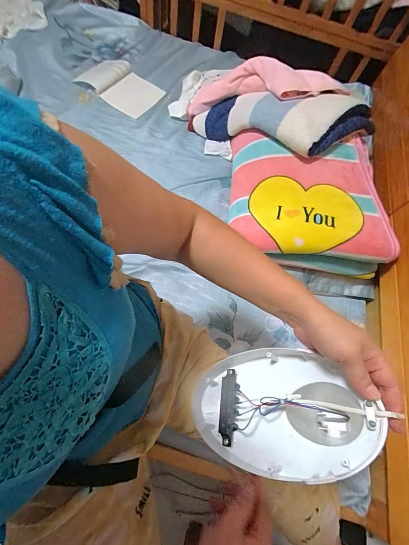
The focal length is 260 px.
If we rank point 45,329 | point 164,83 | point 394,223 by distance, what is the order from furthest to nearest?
point 164,83 > point 394,223 > point 45,329

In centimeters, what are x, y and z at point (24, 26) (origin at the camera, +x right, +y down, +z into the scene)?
(-71.3, -97.8, 102.3)

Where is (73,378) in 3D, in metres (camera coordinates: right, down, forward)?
(-0.124, 0.100, 0.244)

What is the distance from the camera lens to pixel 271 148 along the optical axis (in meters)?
0.735

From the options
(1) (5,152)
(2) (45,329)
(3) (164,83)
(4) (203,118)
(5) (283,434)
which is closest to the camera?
(1) (5,152)

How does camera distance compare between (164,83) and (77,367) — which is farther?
(164,83)

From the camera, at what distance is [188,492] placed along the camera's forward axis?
1.655 ft

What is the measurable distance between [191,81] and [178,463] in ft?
3.917

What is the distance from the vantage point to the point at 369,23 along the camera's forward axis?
997 millimetres

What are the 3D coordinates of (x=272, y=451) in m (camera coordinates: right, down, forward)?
(0.087, 0.228, 0.329)

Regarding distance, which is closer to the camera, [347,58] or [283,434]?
[283,434]

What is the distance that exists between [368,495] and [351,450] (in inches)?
16.92

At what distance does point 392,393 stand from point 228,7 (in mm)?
1398

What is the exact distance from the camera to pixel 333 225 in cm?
62.2

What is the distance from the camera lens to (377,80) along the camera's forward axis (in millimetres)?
1038

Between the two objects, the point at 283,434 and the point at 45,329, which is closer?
the point at 45,329

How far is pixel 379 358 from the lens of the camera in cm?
27.1

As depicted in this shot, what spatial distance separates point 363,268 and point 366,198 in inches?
7.56

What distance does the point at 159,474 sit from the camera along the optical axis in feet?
1.707

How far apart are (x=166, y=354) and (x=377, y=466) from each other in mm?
520

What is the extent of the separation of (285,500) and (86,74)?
1339 millimetres

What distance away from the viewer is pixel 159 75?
103.4 cm

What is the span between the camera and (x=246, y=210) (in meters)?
0.677
